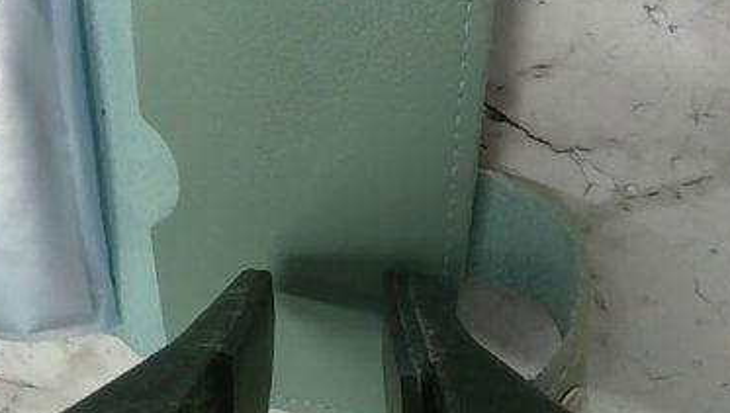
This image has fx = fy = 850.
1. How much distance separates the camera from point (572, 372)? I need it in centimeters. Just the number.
14.0
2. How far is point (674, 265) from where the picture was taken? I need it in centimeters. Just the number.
13.2
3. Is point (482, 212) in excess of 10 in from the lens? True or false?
false
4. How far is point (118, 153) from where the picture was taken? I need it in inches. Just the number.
6.2
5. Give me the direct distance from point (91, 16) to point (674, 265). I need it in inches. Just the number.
4.1
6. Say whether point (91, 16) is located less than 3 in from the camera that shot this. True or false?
false
